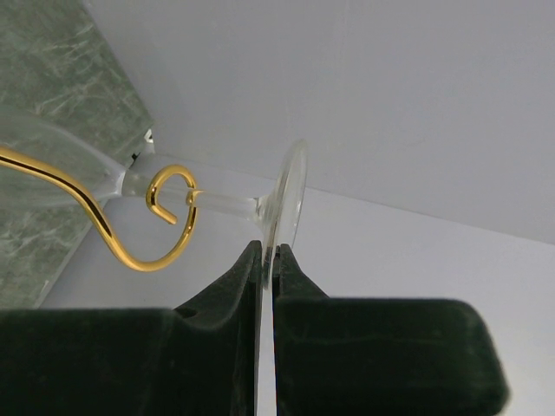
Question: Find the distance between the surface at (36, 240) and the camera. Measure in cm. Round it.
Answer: 39

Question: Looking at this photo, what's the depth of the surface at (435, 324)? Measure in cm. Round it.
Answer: 3

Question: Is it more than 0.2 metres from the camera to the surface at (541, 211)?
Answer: yes

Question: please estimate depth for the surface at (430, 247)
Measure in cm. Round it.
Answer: 44

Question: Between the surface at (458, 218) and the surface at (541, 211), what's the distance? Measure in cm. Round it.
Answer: 9

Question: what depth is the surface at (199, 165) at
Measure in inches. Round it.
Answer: 21

